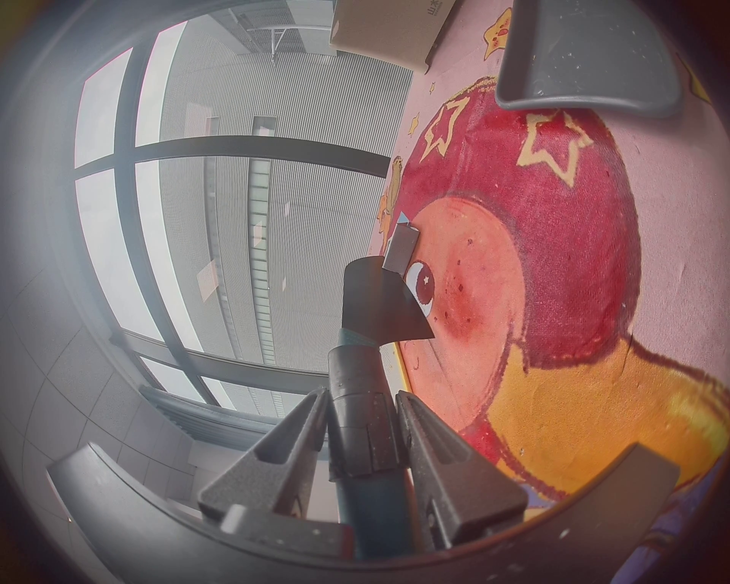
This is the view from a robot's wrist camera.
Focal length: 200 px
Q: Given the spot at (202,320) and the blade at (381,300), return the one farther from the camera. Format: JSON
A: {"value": "spot at (202,320)"}
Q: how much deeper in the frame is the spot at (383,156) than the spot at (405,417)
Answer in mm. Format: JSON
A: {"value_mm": 488}
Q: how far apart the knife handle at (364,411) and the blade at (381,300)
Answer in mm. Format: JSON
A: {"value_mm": 89}
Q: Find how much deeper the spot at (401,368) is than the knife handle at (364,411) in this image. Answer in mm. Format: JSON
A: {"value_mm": 120}
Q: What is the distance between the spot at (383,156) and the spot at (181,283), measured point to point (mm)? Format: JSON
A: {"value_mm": 1212}
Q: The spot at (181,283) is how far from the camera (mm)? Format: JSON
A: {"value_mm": 880}
